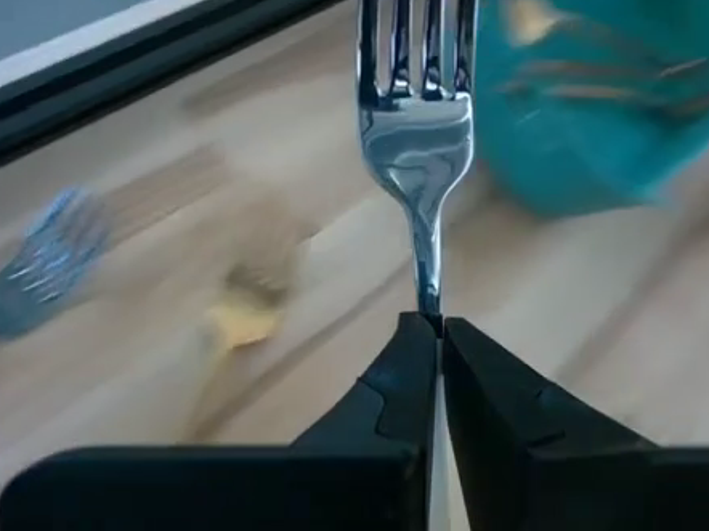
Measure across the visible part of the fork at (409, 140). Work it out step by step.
Real size ≈ 2.2 cm
Endpoints: (361, 139), (471, 143)
Size in pixels = √((471 - 361)² + (143 - 139)²) = 110 px
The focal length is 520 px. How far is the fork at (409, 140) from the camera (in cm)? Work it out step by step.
Depth = focal length × real size / size in pixels = 520 × 2.2 / 110 = 10.4 cm
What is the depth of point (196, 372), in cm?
21.8
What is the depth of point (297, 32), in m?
0.27
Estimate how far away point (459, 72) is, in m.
0.10
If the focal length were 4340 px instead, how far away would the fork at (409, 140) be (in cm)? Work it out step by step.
Depth = focal length × real size / size in pixels = 4340 × 2.2 / 110 = 86.8 cm
